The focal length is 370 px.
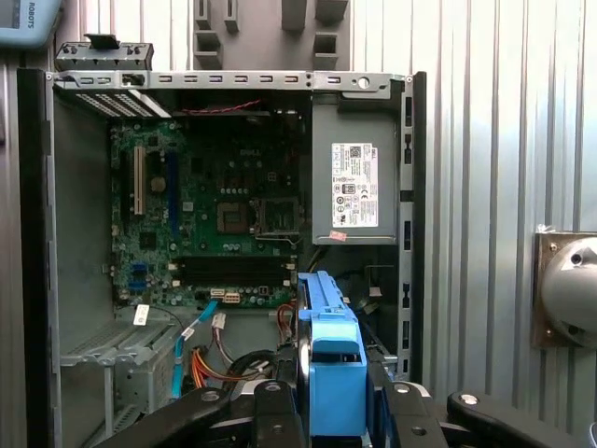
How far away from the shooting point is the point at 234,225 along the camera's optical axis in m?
0.480

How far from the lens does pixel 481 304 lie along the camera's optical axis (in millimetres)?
512

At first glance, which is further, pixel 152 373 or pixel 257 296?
pixel 257 296

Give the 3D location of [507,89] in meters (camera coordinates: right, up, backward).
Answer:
(0.288, 0.192, -0.503)

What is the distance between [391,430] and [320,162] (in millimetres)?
271

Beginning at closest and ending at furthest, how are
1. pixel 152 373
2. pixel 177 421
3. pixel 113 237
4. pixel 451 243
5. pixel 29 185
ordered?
pixel 177 421
pixel 29 185
pixel 152 373
pixel 113 237
pixel 451 243

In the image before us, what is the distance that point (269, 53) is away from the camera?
48.6cm

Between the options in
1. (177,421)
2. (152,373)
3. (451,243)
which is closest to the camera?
(177,421)

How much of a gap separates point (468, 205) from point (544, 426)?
0.456 m

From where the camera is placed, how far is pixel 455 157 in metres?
0.504

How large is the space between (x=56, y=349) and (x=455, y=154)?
51.3cm

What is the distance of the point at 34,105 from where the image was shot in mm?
319

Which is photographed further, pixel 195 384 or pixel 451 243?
pixel 451 243

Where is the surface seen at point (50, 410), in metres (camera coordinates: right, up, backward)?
(-0.225, -0.165, -0.331)

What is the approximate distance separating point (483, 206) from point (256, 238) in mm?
314

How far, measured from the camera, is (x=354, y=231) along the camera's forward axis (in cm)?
34.4

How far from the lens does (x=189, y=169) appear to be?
47.8 cm

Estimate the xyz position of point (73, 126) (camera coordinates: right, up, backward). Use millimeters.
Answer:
(-244, 111, -396)

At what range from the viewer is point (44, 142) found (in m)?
0.322

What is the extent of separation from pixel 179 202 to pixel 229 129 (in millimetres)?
115

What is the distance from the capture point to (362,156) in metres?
0.342

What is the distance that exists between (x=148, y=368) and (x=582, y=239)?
1.851 ft

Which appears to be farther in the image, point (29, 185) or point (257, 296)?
point (257, 296)
